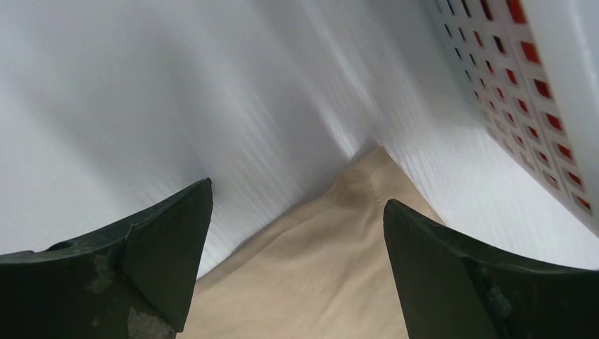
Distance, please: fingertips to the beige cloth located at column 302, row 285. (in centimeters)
6.3 cm
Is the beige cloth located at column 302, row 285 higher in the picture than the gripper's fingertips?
no
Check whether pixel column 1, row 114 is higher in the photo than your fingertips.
yes
